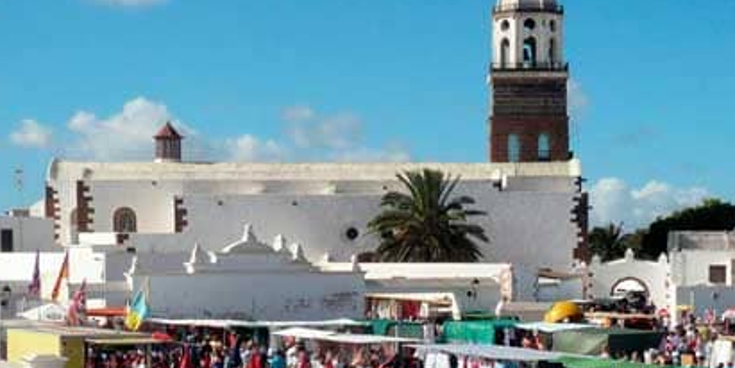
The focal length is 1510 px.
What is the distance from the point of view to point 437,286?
158 feet

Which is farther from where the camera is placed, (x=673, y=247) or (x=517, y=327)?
(x=673, y=247)

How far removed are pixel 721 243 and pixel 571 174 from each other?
7004mm

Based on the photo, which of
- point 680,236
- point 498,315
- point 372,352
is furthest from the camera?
point 680,236

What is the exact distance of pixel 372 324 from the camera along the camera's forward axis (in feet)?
124

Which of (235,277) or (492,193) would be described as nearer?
(235,277)

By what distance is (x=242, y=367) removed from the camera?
3163 cm

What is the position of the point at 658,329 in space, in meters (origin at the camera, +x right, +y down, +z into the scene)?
(7.11, 3.56, 36.55)

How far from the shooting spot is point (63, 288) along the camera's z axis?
45135mm

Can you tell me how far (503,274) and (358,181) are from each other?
15.0 metres

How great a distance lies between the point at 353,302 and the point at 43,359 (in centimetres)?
2604

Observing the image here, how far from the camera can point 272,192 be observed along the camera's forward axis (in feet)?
205

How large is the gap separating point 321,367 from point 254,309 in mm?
14428

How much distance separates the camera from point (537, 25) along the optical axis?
222ft

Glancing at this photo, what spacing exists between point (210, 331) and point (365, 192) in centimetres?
2305

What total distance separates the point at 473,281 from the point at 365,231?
12741 mm

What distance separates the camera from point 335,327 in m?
37.4

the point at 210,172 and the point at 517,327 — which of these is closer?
the point at 517,327

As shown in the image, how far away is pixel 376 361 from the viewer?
31369 millimetres

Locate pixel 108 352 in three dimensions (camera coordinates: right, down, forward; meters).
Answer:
(-4.52, 2.96, 26.84)

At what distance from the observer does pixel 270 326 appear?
35.9 metres

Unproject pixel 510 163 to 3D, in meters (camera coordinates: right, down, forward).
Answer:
(6.24, -0.90, 65.87)

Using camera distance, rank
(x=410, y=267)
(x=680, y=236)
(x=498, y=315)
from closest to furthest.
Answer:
(x=498, y=315) → (x=410, y=267) → (x=680, y=236)
